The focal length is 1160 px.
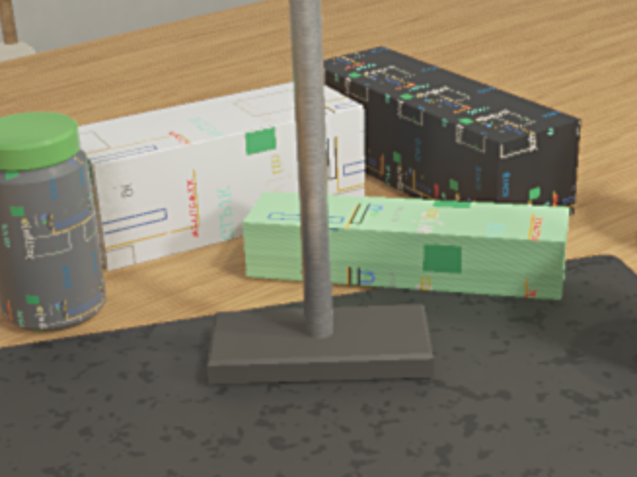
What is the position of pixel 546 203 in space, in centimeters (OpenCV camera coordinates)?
(14.5, -2.2, 74.5)

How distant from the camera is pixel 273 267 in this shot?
68.8 centimetres

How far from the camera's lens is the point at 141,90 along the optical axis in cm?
104.1

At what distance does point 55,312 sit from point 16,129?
103mm

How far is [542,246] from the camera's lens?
643 millimetres

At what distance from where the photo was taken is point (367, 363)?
0.58 m

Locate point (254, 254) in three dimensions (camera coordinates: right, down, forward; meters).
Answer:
(-0.038, 0.009, 0.687)

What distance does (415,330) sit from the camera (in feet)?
1.98

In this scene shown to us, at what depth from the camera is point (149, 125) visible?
0.74 m

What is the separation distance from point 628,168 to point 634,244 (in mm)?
124

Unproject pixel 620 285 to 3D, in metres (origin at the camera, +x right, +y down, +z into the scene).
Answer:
(0.172, 0.027, 0.670)

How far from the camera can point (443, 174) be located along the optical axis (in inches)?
29.96

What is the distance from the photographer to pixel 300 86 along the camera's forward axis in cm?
54.0

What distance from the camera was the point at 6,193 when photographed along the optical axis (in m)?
0.61
